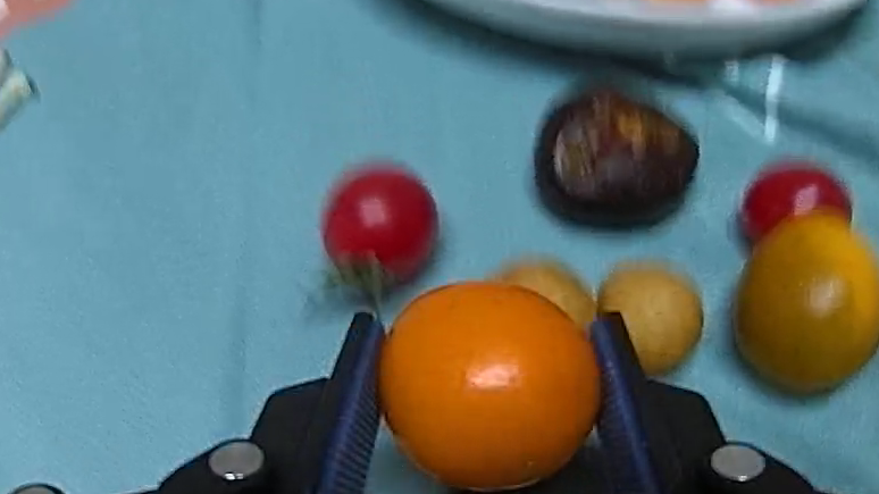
- To bring the yellow fruit seen at (811, 307) horizontally closer to the dark fruit seen at (616, 159), is moving it rightward in the image the wrong way?
1. yes 2. no
- 1
- If you cut the picture in two and binned the half with the yellow fruit seen at (811, 307), which half, left or right, did you bin?
1. right 2. left
- 1
- Suppose the picture is drawn on a screen starting at its bottom row. Which shows up first, the red tomato seen at (379, 222) or the yellow fruit seen at (811, 307)?
1. the yellow fruit 2. the red tomato
- 1
- Would sliding the red tomato seen at (379, 222) a little leftward in the image bring it nearer to the dark fruit seen at (616, 159)?
1. yes 2. no
- 2
- Scrolling through this picture from its lower end, which of the smooth orange fruit seen at (491, 386) or the dark fruit seen at (616, 159) do you come across first?
1. the dark fruit 2. the smooth orange fruit
- 2
